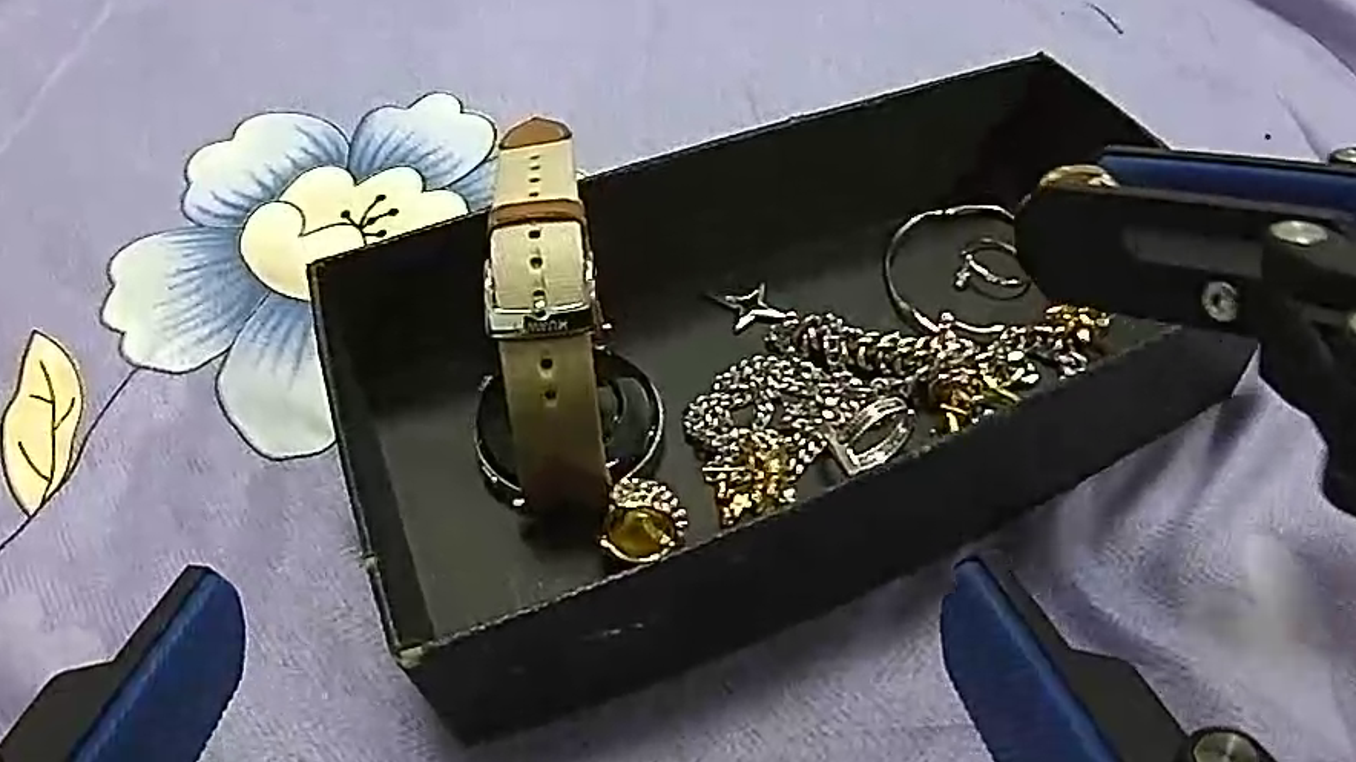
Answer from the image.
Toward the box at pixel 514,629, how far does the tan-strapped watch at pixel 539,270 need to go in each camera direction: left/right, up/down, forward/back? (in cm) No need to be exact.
0cm to the left, 5cm down, 3cm back

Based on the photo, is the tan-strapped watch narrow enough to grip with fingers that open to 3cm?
yep

